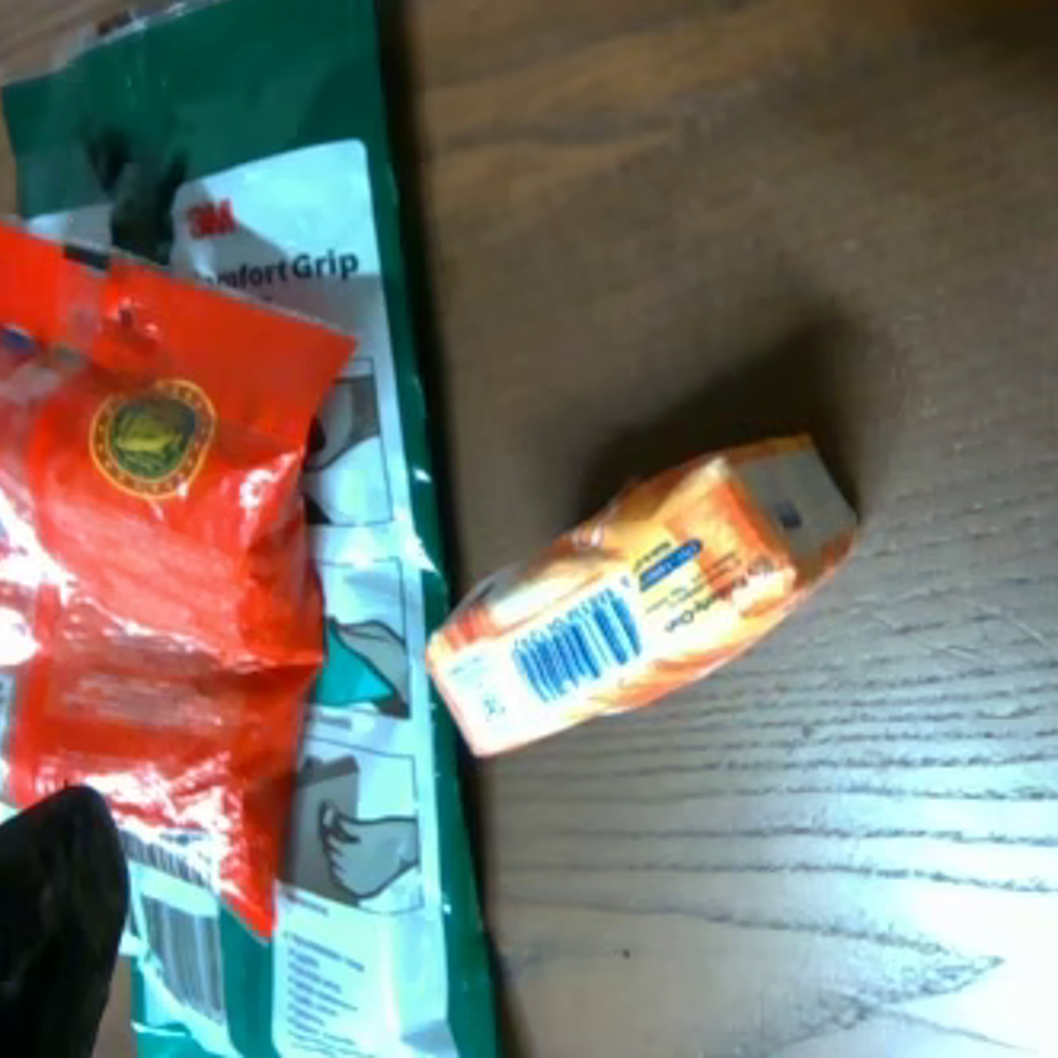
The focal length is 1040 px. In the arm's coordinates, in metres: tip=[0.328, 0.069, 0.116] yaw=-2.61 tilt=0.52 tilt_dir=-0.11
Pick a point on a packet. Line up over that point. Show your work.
Packet: pixel (676, 576)
Going straight down, the gripper lands at: (883, 581)
Error right in the picture: about -0.024 m
Error up in the picture: about 0.009 m
Picture right, in the arm's axes = (cos(yaw), sin(yaw)) = (cos(-2.61), sin(-2.61)) = (-0.862, -0.507)
Picture up, in the arm's axes = (-sin(yaw), cos(yaw)) = (0.507, -0.862)
Move = error right * picture right + error up * picture up = -0.024 * (-0.862, -0.507) + 0.009 * (0.507, -0.862) = (0.025, 0.004) m
Target = tip + move = (0.328, 0.069) + (0.025, 0.004) = (0.353, 0.073) m
Distance to move = sqrt(0.025^2 + 0.004^2) = 0.025 m
Lined up to begin with (within 0.02 m)? 0.025 >= 0.02, so no
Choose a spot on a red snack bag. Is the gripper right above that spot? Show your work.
Red snack bag: pixel (135, 385)
Going straight down, the gripper lands at: (883, 581)
Error right in the picture: about -0.152 m
Error up in the picture: about 0.038 m
Picture right, in the arm's axes = (cos(yaw), sin(yaw)) = (cos(-2.61), sin(-2.61)) = (-0.862, -0.507)
Picture up, in the arm's axes = (-sin(yaw), cos(yaw)) = (0.507, -0.862)
Move = error right * picture right + error up * picture up = -0.152 * (-0.862, -0.507) + 0.038 * (0.507, -0.862) = (0.150, 0.044) m
Target = tip + move = (0.328, 0.069) + (0.150, 0.044) = (0.478, 0.113) m
Distance to move = sqrt(0.150^2 + 0.044^2) = 0.156 m
Lined up (within 0.02 m)? 0.156 >= 0.02, so no
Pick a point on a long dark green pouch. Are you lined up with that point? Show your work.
Long dark green pouch: pixel (199, 132)
Going straight down, the gripper lands at: (883, 581)
Error right in the picture: about -0.166 m
Error up in the picture: about 0.099 m
Picture right, in the arm's axes = (cos(yaw), sin(yaw)) = (cos(-2.61), sin(-2.61)) = (-0.862, -0.507)
Picture up, in the arm's axes = (-sin(yaw), cos(yaw)) = (0.507, -0.862)
Move = error right * picture right + error up * picture up = -0.166 * (-0.862, -0.507) + 0.099 * (0.507, -0.862) = (0.193, -0.001) m
Target = tip + move = (0.328, 0.069) + (0.193, -0.001) = (0.521, 0.068) m
Distance to move = sqrt(0.193^2 + (-0.001)^2) = 0.193 m
Lined up (within 0.02 m)? 0.193 >= 0.02, so no
